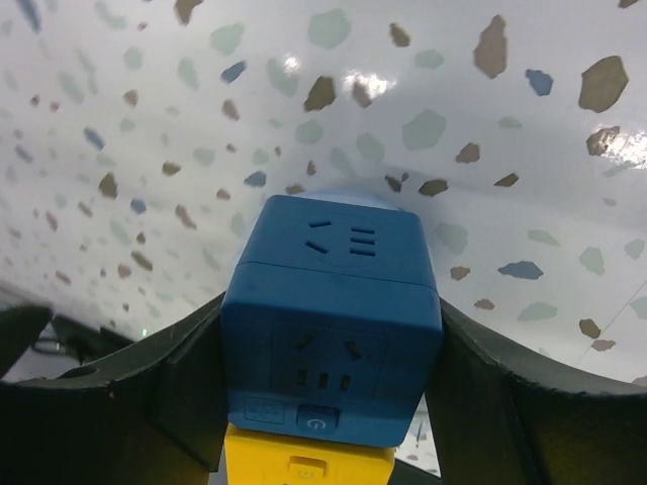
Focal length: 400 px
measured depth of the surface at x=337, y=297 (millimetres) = 106
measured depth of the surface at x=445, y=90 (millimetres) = 161
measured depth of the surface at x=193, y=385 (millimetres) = 94
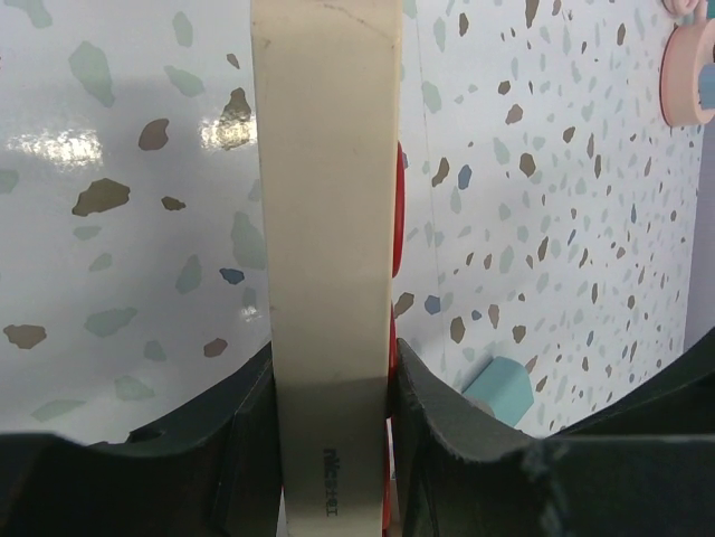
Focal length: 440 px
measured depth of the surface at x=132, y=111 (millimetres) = 153
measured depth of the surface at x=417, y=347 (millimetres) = 267
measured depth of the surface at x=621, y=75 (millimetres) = 384
